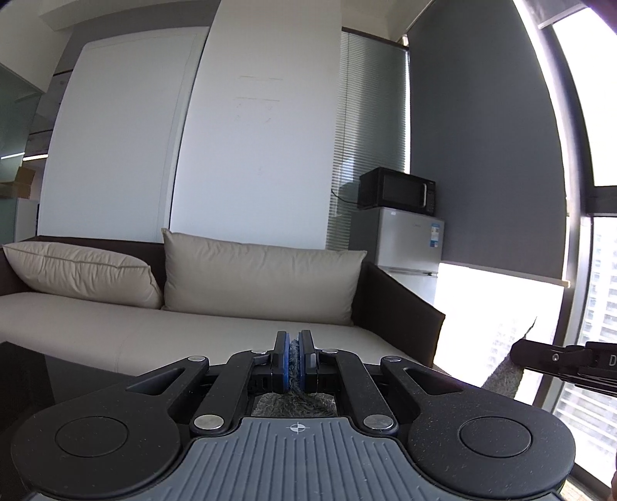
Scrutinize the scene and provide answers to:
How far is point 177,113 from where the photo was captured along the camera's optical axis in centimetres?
144.3

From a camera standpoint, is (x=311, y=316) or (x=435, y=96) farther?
(x=435, y=96)

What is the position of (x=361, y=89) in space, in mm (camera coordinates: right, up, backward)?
(541, 1486, -1982)

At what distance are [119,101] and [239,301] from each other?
1.507m

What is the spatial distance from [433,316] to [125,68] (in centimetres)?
226.0

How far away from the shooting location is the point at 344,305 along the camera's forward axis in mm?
1395

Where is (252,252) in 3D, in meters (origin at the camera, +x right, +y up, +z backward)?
(-0.201, 0.082, -1.315)

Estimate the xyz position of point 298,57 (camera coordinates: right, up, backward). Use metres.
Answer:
(0.019, 1.388, -1.506)

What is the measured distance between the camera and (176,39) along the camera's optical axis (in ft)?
4.432

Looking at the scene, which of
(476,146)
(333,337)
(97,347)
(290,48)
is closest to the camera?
(97,347)

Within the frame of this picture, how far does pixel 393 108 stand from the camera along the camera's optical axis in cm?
205.0

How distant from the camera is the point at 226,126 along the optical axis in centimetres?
151.1

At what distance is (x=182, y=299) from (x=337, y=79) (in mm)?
1608

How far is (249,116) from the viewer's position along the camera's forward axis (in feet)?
4.991

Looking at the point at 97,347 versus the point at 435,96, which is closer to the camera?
the point at 97,347

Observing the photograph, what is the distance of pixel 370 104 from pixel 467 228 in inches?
51.69

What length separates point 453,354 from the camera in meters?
1.507

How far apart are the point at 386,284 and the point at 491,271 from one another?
0.583 metres

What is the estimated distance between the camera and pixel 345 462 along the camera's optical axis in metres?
0.049

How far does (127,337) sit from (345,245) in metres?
1.575

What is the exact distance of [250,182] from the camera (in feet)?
5.139

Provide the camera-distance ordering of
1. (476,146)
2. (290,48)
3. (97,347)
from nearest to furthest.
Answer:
1. (97,347)
2. (476,146)
3. (290,48)

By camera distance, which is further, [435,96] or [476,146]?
[435,96]
